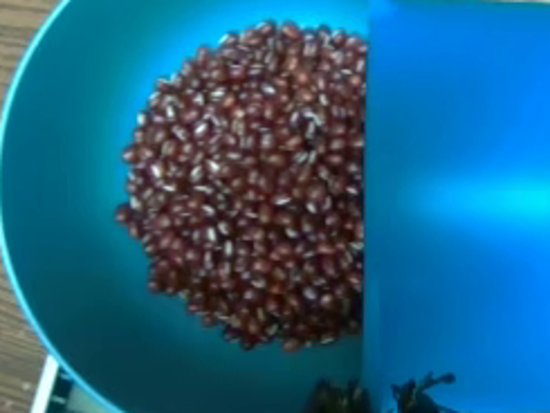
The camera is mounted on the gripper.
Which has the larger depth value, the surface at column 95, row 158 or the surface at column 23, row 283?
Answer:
the surface at column 95, row 158
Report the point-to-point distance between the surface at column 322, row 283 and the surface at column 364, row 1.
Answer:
10.3 cm
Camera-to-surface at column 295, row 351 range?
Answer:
27.4 cm
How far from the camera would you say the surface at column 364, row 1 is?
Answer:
25.7 cm
